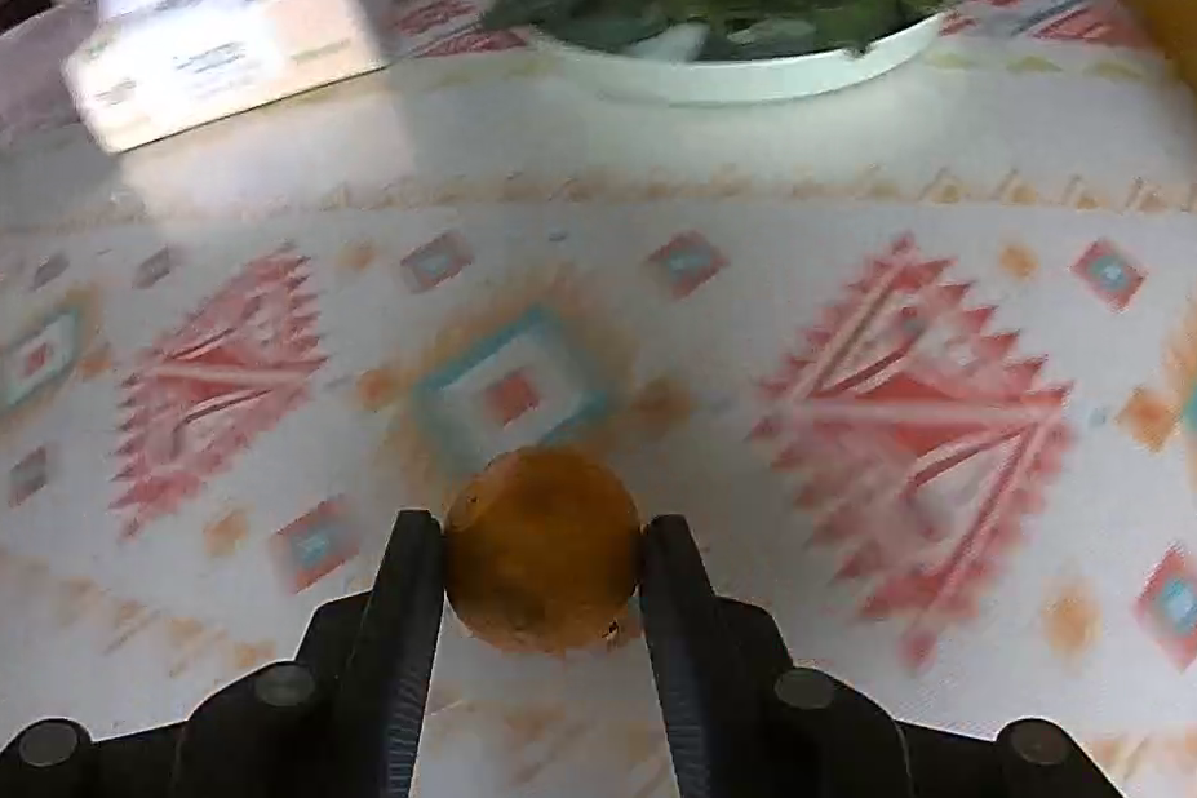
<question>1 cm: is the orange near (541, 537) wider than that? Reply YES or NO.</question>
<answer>YES</answer>
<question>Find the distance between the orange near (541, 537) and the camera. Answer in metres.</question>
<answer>Estimated at 0.115 m.</answer>
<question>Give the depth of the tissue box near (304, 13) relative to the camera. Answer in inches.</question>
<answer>I'd say 11.2 in.</answer>
